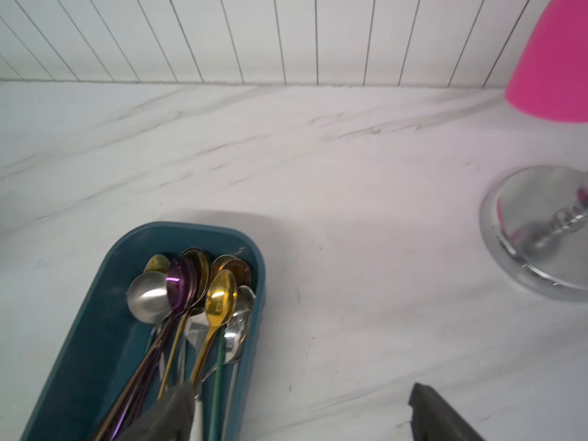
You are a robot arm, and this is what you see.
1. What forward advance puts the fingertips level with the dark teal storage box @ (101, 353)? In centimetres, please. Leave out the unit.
13.2
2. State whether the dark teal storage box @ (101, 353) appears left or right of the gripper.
left
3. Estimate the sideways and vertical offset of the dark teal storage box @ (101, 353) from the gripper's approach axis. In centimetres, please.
19.7 left, 12.2 down
